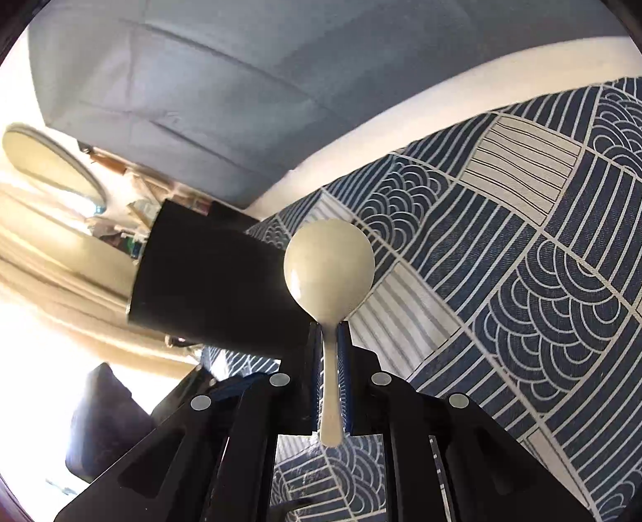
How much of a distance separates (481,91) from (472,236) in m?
0.141

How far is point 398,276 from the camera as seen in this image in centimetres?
17.5

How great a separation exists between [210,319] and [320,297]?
0.099 metres

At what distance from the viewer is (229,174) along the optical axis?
440mm

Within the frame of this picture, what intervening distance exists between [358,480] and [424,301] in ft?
0.445

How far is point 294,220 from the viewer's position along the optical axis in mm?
330

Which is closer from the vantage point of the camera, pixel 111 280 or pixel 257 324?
pixel 257 324

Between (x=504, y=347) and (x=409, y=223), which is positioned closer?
(x=504, y=347)

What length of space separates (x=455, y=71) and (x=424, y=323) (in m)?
0.236

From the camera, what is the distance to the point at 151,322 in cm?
15.1

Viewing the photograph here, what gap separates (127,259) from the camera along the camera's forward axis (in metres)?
0.899

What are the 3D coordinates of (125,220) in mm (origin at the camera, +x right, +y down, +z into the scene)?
(-763, -164, 774)

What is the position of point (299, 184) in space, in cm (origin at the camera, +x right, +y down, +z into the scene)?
(-3.2, -11.3, 36.4)

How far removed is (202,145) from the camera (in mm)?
361

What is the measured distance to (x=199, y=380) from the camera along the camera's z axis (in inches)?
7.19

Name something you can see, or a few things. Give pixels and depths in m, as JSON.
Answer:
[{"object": "spoon", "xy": [329, 273], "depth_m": 0.109}]

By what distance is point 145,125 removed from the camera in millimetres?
313

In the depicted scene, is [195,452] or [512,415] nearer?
[195,452]
